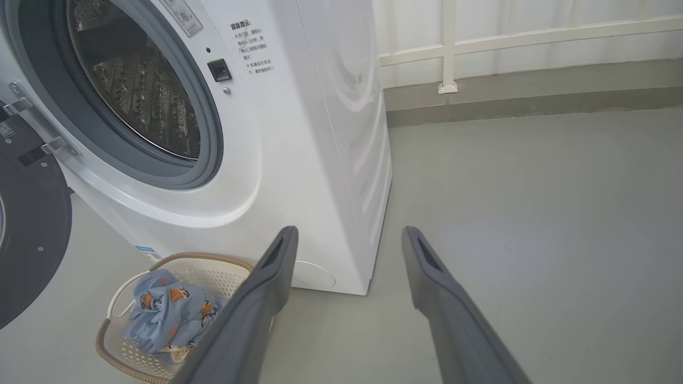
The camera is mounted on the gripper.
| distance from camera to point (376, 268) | 0.574 m. |
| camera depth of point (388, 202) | 0.725 m. |
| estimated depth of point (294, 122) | 0.285 m. |
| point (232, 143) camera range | 0.354 m. |
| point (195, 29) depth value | 0.261 m. |
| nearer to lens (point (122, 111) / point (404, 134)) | Point (122, 111). |
